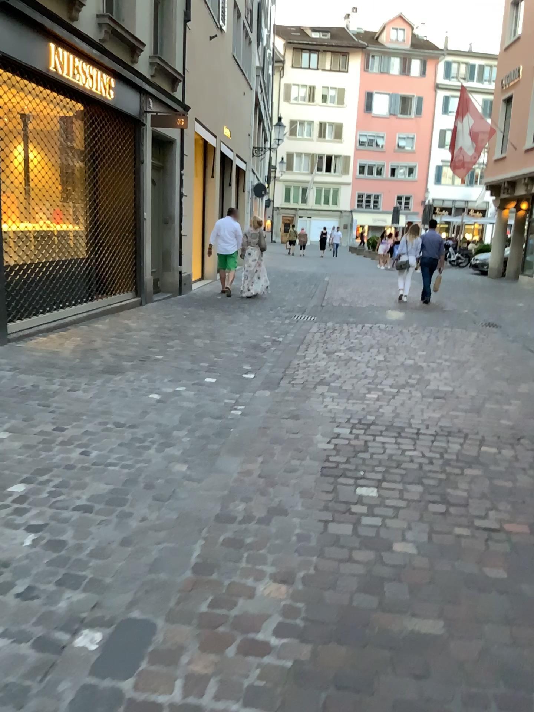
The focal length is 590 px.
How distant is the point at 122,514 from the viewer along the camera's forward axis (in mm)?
2660

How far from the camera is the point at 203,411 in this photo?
166 inches

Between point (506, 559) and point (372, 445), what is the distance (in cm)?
132

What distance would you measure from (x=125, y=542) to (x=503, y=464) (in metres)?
2.16

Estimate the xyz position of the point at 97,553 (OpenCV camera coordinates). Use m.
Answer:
(-0.67, 0.81, 2.34)

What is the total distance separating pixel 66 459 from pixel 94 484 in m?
0.36

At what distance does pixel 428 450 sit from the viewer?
3.57 m

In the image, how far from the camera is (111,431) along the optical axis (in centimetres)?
366

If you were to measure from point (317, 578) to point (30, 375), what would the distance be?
3.16 m

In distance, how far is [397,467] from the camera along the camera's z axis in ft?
10.9

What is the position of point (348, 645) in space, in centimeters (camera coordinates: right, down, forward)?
(26, 93, 186)

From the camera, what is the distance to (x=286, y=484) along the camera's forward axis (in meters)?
3.07

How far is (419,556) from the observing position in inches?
94.4

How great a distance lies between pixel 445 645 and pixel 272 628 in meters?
0.55

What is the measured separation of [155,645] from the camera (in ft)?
6.02

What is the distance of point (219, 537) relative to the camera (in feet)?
8.25

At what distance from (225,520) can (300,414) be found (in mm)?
1652

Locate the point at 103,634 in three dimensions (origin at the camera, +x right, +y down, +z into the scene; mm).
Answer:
(-519, 911, 1883)
